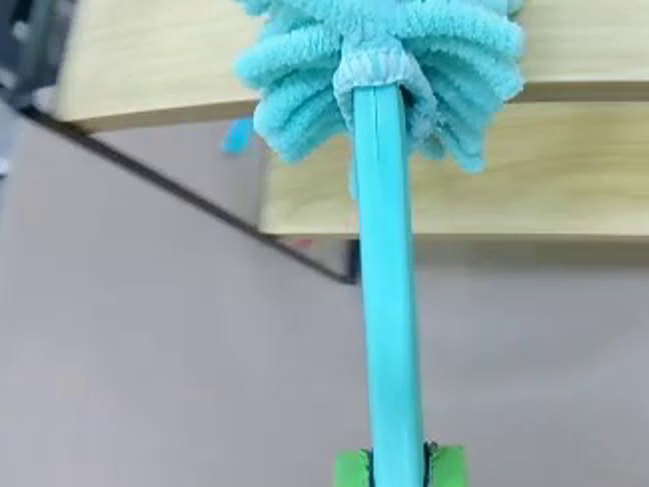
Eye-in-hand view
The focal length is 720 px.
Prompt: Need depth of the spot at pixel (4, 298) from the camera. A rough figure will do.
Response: around 0.70 m

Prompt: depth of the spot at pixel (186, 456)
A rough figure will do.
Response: around 0.58 m

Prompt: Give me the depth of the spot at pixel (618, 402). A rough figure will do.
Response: around 0.47 m

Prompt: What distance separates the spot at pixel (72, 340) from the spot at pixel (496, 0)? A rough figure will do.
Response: around 0.60 m

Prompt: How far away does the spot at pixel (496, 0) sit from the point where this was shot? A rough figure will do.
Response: around 0.14 m

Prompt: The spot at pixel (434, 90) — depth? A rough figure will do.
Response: around 0.15 m

